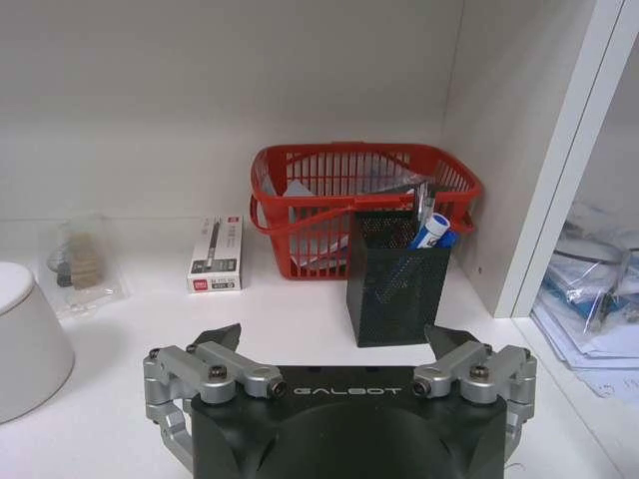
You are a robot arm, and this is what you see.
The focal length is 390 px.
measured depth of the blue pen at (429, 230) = 12.3 in
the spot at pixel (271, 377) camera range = 4.8 in
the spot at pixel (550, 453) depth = 11.2 in
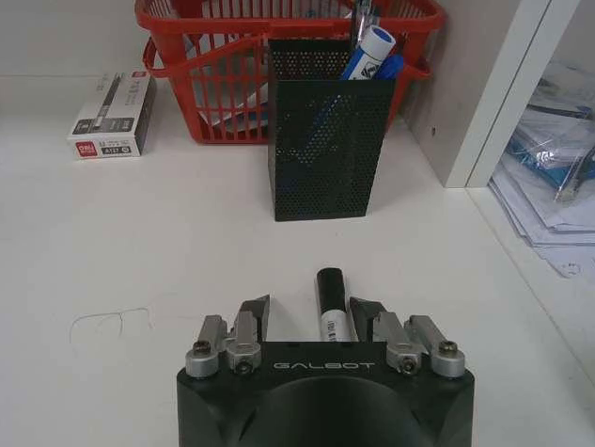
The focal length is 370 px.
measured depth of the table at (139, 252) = 10.1 in
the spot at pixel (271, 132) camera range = 10.5 in
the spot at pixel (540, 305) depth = 9.4 in
